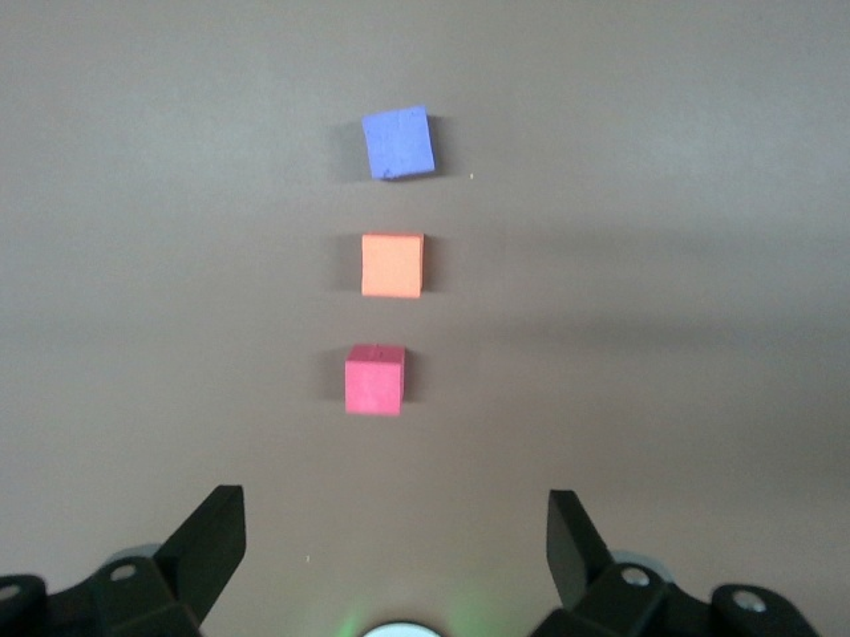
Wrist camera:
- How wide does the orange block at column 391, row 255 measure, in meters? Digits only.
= 0.06
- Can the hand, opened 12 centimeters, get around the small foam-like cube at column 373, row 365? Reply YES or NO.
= YES
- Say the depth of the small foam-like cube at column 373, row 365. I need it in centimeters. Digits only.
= 55
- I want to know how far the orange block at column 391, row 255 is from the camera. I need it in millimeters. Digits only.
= 509
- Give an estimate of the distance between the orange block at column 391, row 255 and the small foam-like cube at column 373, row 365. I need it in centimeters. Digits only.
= 12
